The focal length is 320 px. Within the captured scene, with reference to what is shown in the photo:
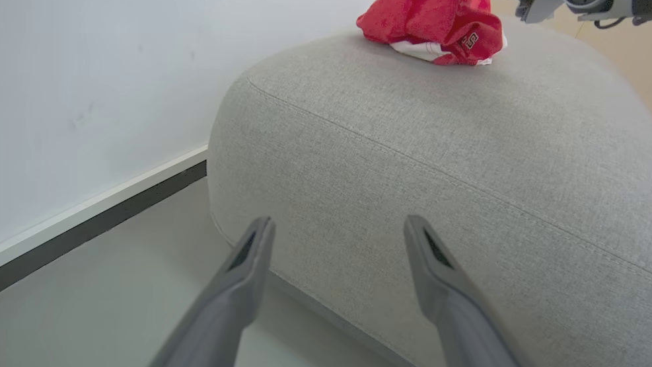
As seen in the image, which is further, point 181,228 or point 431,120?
point 181,228

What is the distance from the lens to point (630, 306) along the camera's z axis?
22.9cm

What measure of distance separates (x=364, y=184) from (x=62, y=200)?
466 millimetres

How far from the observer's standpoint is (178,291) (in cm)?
49.3

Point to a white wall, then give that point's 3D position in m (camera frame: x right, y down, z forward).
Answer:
(41, 81), at (-0.349, -0.125, 0.394)

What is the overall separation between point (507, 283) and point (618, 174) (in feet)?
0.48

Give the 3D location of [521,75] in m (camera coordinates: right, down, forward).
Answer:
(0.245, -0.135, 0.401)

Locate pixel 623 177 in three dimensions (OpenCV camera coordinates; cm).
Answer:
(26.6, -0.6, 27.5)

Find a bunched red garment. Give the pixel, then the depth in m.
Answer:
[436, 14], 0.342 m

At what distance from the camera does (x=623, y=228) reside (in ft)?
0.80

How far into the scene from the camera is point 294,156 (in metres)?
0.33

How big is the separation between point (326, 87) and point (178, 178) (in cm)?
44.3

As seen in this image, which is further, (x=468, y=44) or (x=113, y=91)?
(x=113, y=91)

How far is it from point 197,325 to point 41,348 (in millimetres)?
503

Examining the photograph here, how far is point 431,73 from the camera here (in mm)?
373

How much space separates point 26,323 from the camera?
41.4 centimetres

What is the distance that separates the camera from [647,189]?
10.69 inches

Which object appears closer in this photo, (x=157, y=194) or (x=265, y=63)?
(x=265, y=63)

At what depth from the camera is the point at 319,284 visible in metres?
0.38

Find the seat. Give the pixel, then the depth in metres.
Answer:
(472, 186), 0.271 metres
